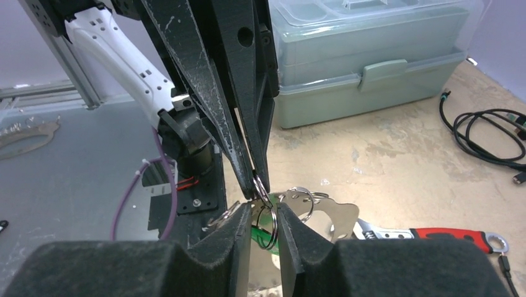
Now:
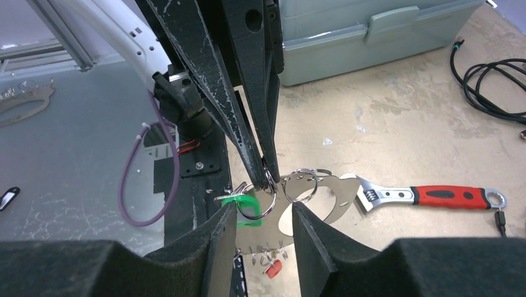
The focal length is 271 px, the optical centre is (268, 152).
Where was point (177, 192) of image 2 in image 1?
[173, 228]
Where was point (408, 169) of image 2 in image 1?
[406, 211]
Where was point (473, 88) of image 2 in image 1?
[463, 134]
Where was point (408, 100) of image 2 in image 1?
[402, 144]
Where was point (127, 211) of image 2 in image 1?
hidden
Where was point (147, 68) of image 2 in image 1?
[153, 106]
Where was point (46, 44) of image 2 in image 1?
[58, 84]
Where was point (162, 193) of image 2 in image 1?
[156, 230]
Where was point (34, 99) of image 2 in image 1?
[38, 134]
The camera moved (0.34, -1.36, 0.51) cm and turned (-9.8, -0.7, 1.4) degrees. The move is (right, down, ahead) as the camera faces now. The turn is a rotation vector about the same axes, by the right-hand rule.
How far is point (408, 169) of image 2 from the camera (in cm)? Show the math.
Same point in image 1: (406, 211)
Lens distortion: small
Without the rotation = (406, 211) rotated by (9.8, 0.7, -1.4) degrees = (408, 161)
Disparity in y = 161 - 169 = -8 px, too small to triangulate
Depth by eye ≈ 44.6 cm
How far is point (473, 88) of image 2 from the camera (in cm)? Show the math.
Same point in image 1: (463, 134)
Lens distortion: small
Without the rotation = (463, 134) rotated by (9.8, 0.7, -1.4) degrees = (473, 81)
Disparity in y = 81 - 88 = -7 px, too small to triangulate
Depth by eye ≈ 53.0 cm
